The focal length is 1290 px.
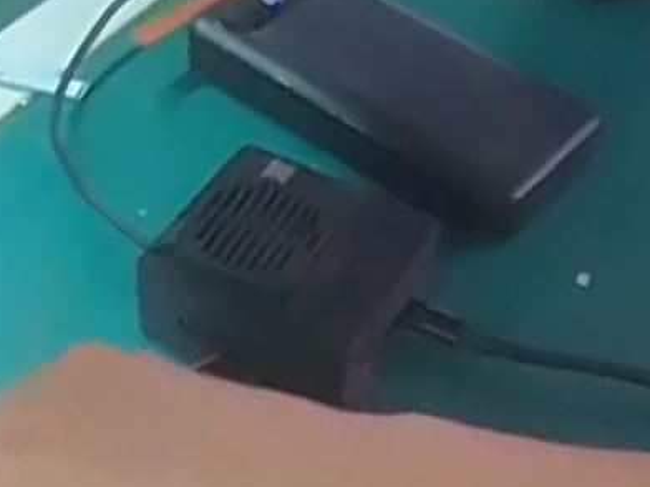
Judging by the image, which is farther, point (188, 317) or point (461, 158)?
point (461, 158)

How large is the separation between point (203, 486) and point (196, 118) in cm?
25.0

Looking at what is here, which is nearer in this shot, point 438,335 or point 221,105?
point 438,335

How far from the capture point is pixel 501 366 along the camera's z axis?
1.380ft

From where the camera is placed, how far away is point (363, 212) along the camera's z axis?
44.2 cm

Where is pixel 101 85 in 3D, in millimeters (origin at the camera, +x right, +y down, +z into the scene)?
(-87, -62, 506)

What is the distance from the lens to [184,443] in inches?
11.47

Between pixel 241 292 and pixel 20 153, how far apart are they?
11.7cm

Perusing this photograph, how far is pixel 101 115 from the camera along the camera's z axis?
1.637ft

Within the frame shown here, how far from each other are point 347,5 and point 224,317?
0.173m

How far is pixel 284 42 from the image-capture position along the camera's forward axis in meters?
0.507

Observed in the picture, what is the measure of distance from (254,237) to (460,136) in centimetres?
11.1

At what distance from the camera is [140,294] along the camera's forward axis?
0.419 metres

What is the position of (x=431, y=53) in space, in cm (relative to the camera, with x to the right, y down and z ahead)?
(4.2, -7.4, 50.3)

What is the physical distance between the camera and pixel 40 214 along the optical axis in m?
0.442

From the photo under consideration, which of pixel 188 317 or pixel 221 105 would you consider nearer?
pixel 188 317

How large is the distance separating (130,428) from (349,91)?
231 mm

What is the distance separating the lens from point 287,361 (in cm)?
40.0

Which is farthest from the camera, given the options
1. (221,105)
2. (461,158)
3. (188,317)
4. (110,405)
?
(221,105)

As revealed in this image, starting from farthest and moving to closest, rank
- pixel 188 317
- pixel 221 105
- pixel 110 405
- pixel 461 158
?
pixel 221 105
pixel 461 158
pixel 188 317
pixel 110 405

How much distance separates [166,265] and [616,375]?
0.487 ft

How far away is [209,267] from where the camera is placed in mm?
396

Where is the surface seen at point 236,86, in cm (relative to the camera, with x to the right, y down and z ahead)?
(-3.5, -6.1, 50.7)
